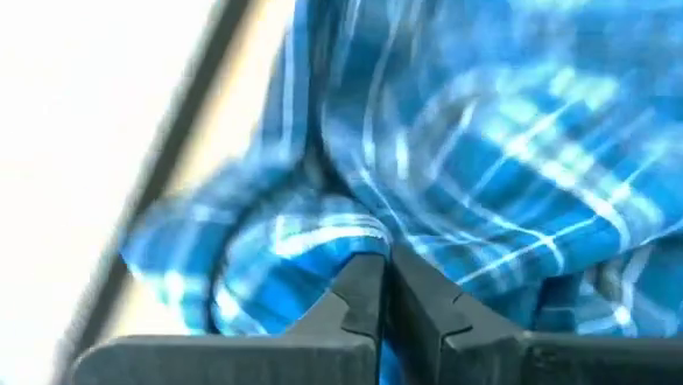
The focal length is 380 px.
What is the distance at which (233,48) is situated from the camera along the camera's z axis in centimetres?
26.4

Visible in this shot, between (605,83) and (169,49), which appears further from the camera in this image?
(169,49)

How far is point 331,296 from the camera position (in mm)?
71

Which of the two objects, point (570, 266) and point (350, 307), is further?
point (570, 266)

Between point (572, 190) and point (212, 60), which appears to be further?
point (212, 60)

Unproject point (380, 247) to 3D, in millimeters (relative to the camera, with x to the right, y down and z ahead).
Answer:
(10, 15, 99)

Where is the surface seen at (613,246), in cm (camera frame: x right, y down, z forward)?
(10.1, 2.0, 13.5)

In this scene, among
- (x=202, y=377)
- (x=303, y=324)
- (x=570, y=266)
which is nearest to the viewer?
(x=202, y=377)

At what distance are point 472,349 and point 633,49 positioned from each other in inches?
7.35

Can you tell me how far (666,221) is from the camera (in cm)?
13.9

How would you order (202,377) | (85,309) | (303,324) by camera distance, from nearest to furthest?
(202,377) < (303,324) < (85,309)

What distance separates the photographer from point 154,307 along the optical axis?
237 mm

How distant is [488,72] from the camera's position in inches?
6.86

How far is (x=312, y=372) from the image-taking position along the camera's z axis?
3.5cm

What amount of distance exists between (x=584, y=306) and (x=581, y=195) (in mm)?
45

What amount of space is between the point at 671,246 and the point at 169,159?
0.887 feet

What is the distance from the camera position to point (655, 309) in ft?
0.48

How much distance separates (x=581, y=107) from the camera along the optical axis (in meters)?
0.16

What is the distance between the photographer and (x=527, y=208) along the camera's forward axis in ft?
0.49

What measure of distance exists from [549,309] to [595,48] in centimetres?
12.2

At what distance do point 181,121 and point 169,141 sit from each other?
15mm

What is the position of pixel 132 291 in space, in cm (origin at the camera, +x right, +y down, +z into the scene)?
(-13.2, 6.2, 24.0)

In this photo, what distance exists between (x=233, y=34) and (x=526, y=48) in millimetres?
190
